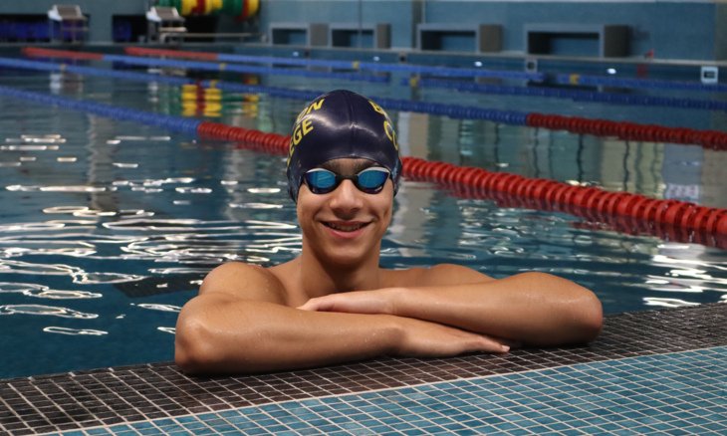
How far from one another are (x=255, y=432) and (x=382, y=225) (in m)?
0.76

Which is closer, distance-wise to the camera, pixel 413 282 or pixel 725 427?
pixel 725 427

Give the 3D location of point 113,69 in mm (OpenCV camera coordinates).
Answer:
(-4582, -2724, 23000)

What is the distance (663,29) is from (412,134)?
992 centimetres

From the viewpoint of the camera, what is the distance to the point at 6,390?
2.68 meters

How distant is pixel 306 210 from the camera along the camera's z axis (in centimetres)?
292

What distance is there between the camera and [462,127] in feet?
40.4

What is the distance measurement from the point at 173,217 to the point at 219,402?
14.1 ft

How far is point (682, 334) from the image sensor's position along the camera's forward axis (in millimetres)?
3191

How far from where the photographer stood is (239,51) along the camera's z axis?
29797 millimetres

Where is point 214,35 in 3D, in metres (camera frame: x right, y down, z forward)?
(-3.47, -4.25, 29.27)

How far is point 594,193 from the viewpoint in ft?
24.1

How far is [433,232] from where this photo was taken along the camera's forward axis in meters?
6.39

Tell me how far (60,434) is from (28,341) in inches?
79.7

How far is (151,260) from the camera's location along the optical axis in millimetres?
5613

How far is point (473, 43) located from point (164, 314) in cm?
2070

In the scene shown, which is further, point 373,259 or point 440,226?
point 440,226

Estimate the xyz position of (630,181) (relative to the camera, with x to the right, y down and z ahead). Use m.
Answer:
(1.77, -0.24, 8.33)

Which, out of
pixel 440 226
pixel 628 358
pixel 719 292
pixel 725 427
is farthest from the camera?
pixel 440 226

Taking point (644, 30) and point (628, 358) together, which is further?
point (644, 30)

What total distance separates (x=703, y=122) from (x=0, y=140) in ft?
22.7

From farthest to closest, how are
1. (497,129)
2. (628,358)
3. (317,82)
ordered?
(317,82), (497,129), (628,358)

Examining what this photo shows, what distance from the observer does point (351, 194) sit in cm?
289
